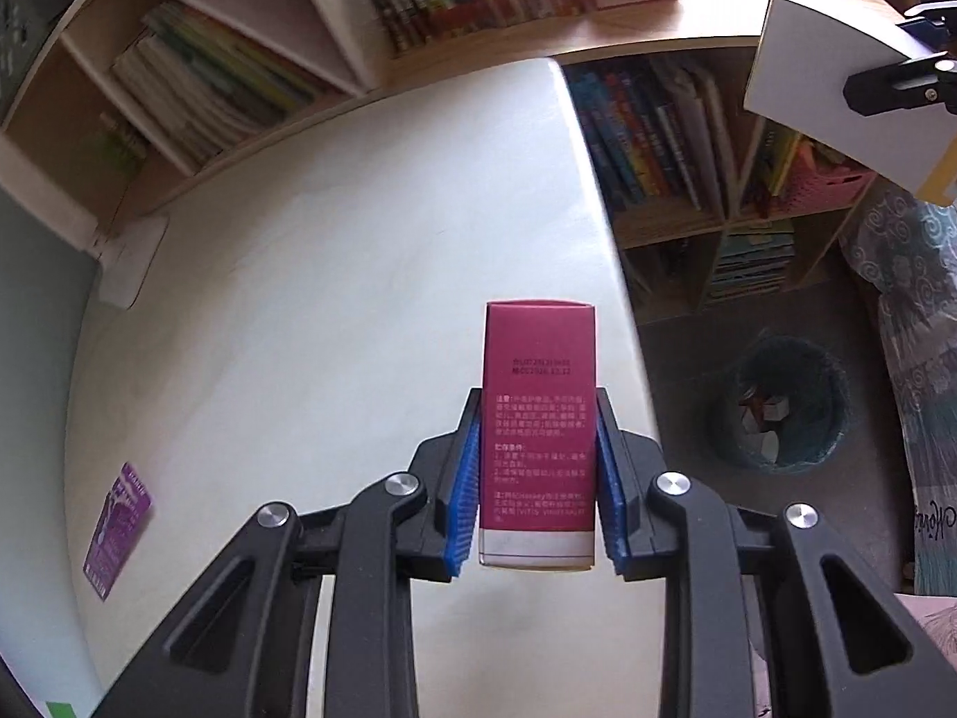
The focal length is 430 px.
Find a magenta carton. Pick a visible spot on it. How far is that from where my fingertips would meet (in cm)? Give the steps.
Where the fingertips would meet: at (537, 418), depth: about 13.1 cm
Magenta carton: at (540, 427), depth: about 9.8 cm
Forward = object depth - fingertip depth = 9.8 - 13.1 = -3.3 cm
Right of the fingertips: about 0.1 cm
Down from the fingertips: about -0.6 cm
Total distance = sqrt(forward^2 + right^2 + down^2) = sqrt((-3.3)^2 + 0.1^2 + (-0.6)^2) = 3.4 cm
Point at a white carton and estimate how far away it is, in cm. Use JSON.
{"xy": [835, 87], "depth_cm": 12.9}
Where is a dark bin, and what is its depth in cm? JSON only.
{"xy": [779, 410], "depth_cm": 76.7}
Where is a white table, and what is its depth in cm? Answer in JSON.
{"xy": [329, 302], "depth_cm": 25.1}
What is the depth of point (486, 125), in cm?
29.0
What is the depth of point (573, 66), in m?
0.45
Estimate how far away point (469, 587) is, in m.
0.17
